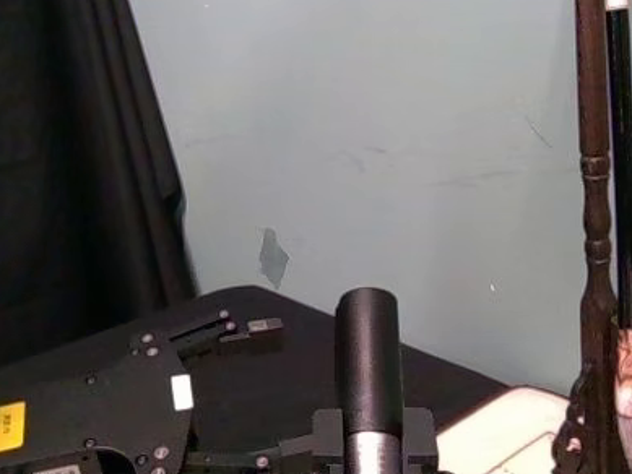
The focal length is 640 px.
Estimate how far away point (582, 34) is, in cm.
26.7
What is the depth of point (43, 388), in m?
0.283
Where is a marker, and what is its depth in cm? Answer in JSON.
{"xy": [367, 396], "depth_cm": 16.1}
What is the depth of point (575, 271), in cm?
43.5
